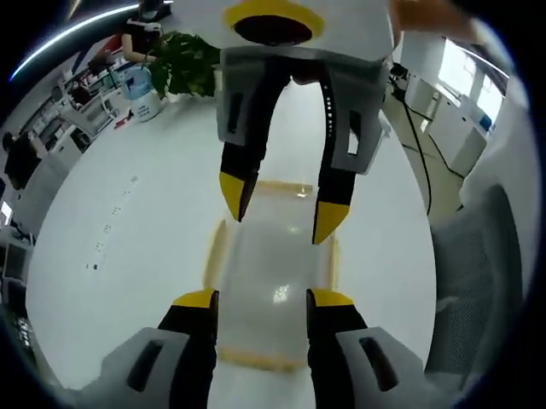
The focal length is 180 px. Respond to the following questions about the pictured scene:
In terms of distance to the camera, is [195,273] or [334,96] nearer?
[334,96]

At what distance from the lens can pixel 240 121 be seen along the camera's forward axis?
0.337 feet

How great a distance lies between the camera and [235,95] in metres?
0.09

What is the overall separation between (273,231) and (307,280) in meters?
0.08

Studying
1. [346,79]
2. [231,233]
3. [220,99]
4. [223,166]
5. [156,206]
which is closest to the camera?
[346,79]

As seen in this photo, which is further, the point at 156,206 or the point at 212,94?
the point at 212,94

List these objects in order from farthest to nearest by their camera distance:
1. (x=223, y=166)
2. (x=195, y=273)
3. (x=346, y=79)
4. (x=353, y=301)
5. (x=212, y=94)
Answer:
1. (x=212, y=94)
2. (x=195, y=273)
3. (x=353, y=301)
4. (x=223, y=166)
5. (x=346, y=79)

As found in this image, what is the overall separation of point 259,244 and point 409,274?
0.748 feet

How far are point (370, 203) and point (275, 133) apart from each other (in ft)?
0.78

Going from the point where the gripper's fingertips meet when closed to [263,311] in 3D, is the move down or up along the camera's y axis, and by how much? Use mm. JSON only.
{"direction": "down", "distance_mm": 72}

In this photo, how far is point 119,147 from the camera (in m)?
0.41

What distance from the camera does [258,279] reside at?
0.21m

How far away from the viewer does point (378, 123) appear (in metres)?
0.08

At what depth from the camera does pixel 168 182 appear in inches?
11.87

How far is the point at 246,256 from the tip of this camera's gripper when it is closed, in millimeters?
105

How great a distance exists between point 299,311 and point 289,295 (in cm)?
2.4

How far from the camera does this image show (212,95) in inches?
17.65

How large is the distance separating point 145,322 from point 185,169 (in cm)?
27.6

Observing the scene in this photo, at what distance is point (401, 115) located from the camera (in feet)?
6.83

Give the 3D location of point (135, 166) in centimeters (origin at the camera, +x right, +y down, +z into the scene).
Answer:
(-32.6, -9.6, 34.2)

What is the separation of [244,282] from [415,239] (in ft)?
0.90

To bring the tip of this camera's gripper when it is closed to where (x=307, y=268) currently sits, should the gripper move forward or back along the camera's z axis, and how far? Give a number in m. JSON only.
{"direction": "forward", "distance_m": 0.088}

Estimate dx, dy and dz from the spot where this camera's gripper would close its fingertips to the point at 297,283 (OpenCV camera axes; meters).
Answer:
(0.036, 0.043, 0.078)

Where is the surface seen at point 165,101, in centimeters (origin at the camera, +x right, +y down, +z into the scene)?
(-41.2, -41.5, 54.2)

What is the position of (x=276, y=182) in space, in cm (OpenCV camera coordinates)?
(1.1, -3.7, 28.8)

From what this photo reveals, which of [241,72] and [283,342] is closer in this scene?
[241,72]

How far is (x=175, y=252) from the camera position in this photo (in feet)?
0.74
